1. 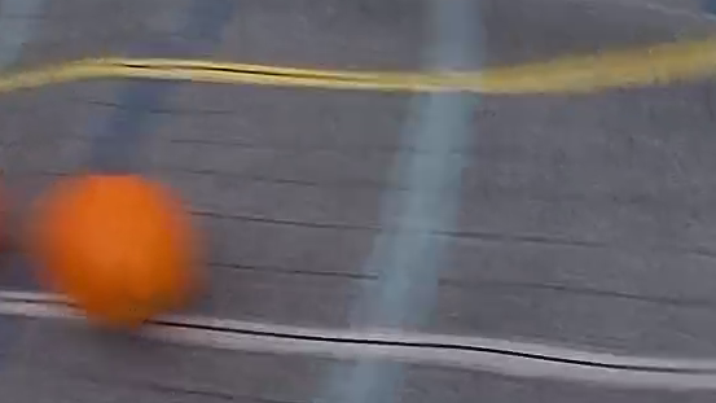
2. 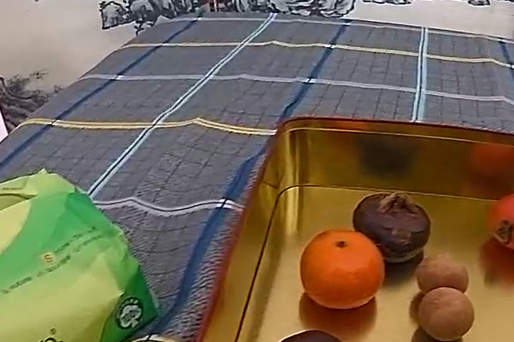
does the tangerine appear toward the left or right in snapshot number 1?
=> Left.
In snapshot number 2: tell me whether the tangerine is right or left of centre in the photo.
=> Right.
